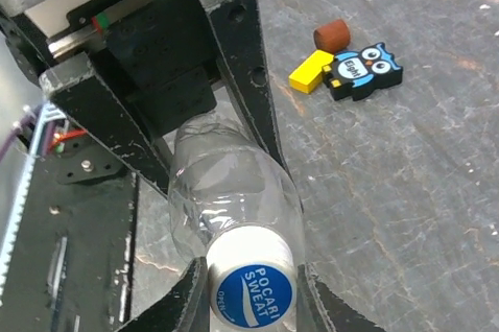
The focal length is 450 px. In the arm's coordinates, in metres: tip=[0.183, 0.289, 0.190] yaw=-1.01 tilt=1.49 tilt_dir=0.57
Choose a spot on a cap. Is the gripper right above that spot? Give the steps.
Cap: pixel (252, 270)
Spot straight below the gripper: (256, 268)
Offset right in the image ≈ 0.000 m
Offset up in the image ≈ -0.006 m
Image right, in the arm's axes = (cos(yaw), sin(yaw)) = (cos(-1.01), sin(-1.01)) = (0.532, -0.847)
Image up, in the arm's axes = (-sin(yaw), cos(yaw)) = (0.847, 0.532)
Move = offset right × image right + offset up × image up = 0.000 × (0.532, -0.847) + (-0.006) × (0.847, 0.532) = (-0.005, -0.003) m
New position = tip + move = (0.183, 0.289) + (-0.005, -0.003) = (0.178, 0.286) m
Length of the move = √((-0.005)² + (-0.003)²) = 0.006 m
Lined up (within 0.02 m)? 0.006 < 0.02, so yes
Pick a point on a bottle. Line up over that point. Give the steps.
Bottle: pixel (236, 213)
Spot straight below the gripper: (256, 268)
Offset right in the image ≈ -0.008 m
Offset up in the image ≈ 0.024 m
Image right, in the arm's axes = (cos(yaw), sin(yaw)) = (cos(-1.01), sin(-1.01)) = (0.532, -0.847)
Image up, in the arm's axes = (-sin(yaw), cos(yaw)) = (0.847, 0.532)
Move = offset right × image right + offset up × image up = -0.008 × (0.532, -0.847) + 0.024 × (0.847, 0.532) = (0.016, 0.020) m
New position = tip + move = (0.183, 0.289) + (0.016, 0.020) = (0.199, 0.309) m
Length of the move = √(0.016² + 0.020²) = 0.026 m
Lined up before the move (within 0.02 m)? 0.026 ≥ 0.02, so no
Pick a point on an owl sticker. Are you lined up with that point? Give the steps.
Owl sticker: pixel (365, 70)
Spot straight below the gripper: (256, 268)
Offset right in the image ≈ 0.079 m
Offset up in the image ≈ 0.293 m
Image right, in the arm's axes = (cos(yaw), sin(yaw)) = (cos(-1.01), sin(-1.01)) = (0.532, -0.847)
Image up, in the arm's axes = (-sin(yaw), cos(yaw)) = (0.847, 0.532)
Move = offset right × image right + offset up × image up = 0.079 × (0.532, -0.847) + 0.293 × (0.847, 0.532) = (0.290, 0.089) m
New position = tip + move = (0.183, 0.289) + (0.290, 0.089) = (0.473, 0.378) m
Length of the move = √(0.290² + 0.089²) = 0.303 m
Lined up (within 0.02 m)? 0.303 ≥ 0.02, so no
